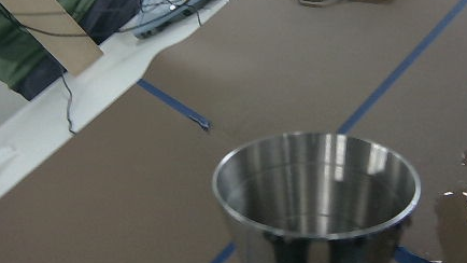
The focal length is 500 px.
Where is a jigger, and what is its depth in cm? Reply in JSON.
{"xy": [315, 205], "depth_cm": 18.8}
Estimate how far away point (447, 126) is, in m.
0.341
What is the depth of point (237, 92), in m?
0.531
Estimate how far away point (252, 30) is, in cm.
63.0
